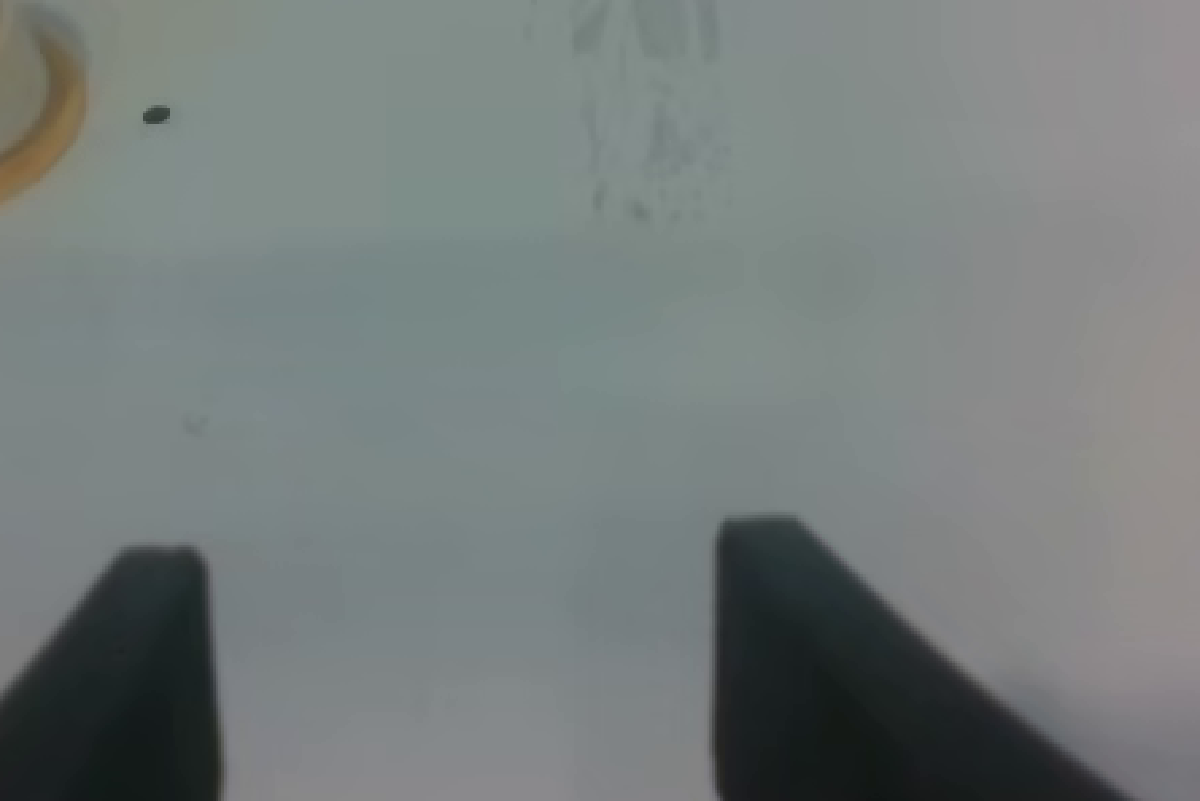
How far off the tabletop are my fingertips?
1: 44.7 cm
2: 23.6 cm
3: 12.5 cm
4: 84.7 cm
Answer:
2
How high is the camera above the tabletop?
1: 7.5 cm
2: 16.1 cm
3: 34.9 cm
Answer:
3
